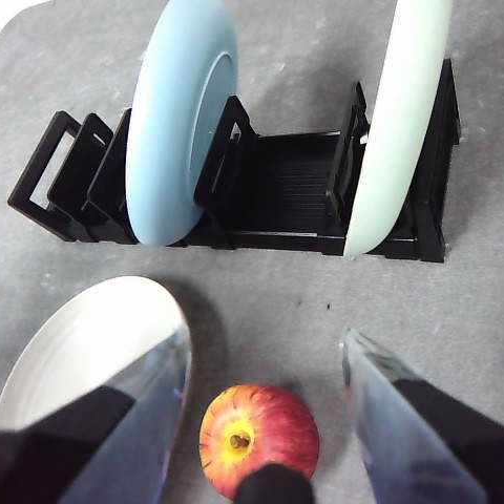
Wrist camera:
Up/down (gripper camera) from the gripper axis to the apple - Down
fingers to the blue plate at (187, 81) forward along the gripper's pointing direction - 195 mm
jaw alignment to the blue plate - Left by 48 mm and up by 64 mm
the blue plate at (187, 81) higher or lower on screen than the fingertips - Higher
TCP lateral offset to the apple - Left by 5 mm
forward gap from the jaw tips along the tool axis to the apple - 103 mm
